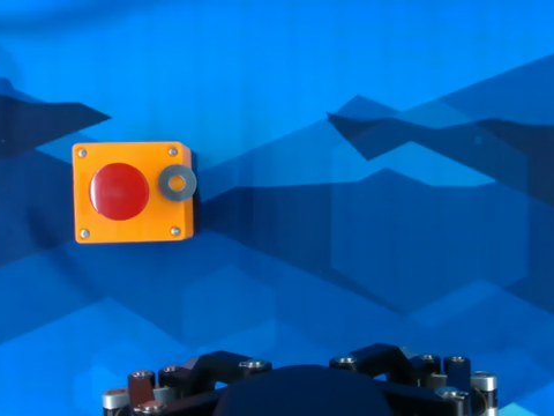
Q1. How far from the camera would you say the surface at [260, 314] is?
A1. Roughly 17.8 in.

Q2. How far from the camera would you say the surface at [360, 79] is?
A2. Roughly 17.6 in.

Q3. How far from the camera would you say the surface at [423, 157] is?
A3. Roughly 17.6 in.

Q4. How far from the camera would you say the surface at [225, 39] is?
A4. Roughly 17.7 in.

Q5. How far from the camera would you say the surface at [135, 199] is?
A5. Roughly 14.6 in.

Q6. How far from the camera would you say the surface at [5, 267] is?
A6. Roughly 18.1 in.

